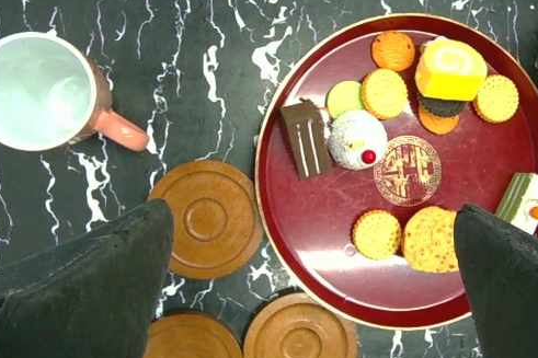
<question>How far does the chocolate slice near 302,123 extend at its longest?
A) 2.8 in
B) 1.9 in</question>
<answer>A</answer>
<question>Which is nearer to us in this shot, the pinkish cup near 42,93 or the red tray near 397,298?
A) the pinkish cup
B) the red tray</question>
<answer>A</answer>
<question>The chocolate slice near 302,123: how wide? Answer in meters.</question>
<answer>0.031 m</answer>
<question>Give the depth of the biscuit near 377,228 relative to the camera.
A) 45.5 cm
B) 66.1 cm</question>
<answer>A</answer>
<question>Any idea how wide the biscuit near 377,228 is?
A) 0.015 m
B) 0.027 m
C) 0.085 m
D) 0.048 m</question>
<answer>D</answer>
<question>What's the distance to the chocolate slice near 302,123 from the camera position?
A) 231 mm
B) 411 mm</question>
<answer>B</answer>
